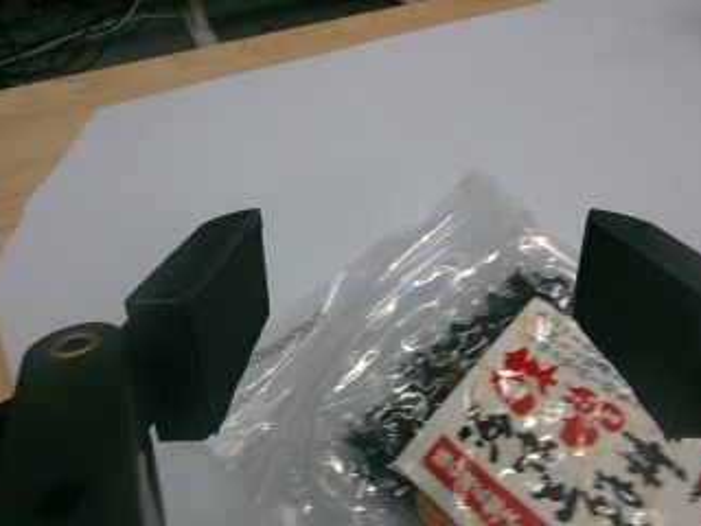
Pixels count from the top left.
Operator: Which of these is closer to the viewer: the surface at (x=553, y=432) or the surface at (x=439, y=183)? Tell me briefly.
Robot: The surface at (x=553, y=432), I think.
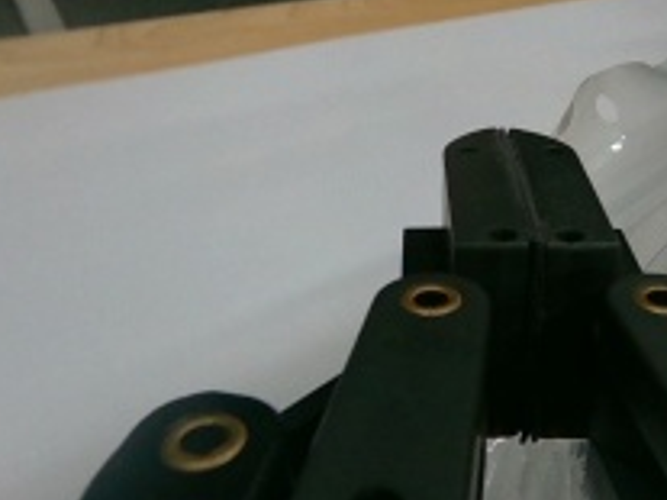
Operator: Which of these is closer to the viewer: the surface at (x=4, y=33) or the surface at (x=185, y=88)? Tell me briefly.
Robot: The surface at (x=185, y=88), I think.
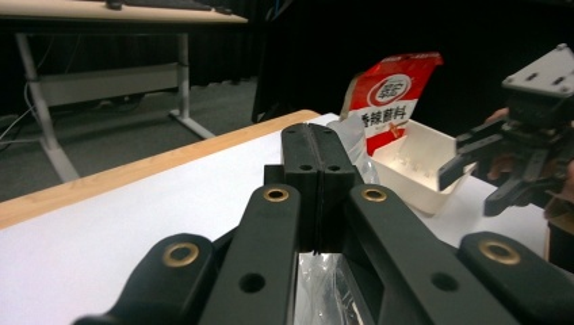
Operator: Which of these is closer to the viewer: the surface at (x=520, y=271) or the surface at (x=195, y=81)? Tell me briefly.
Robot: The surface at (x=520, y=271), I think.
